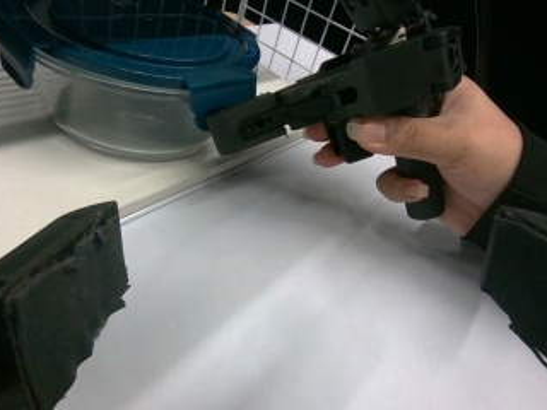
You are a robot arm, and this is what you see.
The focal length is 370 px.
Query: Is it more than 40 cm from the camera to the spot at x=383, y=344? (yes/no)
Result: no
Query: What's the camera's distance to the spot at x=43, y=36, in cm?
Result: 18.6 cm, roughly.
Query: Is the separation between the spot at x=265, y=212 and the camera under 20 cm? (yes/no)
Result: no
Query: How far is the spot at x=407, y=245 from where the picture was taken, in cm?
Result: About 27.8 cm.
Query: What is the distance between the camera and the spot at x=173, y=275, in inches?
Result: It's about 7.8 in away.
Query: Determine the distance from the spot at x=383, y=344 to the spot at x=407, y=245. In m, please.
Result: roughly 0.094 m
